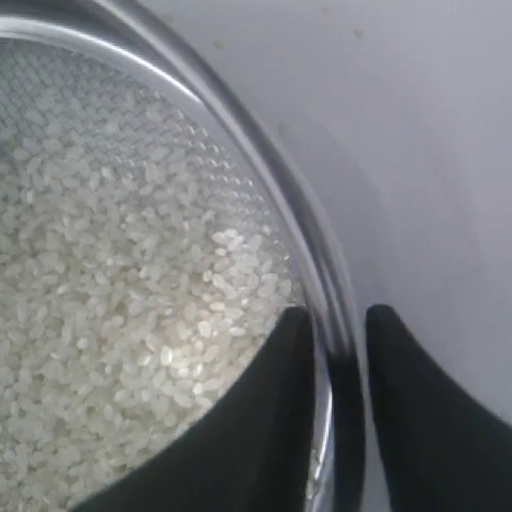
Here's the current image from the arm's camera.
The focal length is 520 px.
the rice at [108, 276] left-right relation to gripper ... Left.
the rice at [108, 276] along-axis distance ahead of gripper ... 1.1 in.
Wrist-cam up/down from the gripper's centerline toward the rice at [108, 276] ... Up.
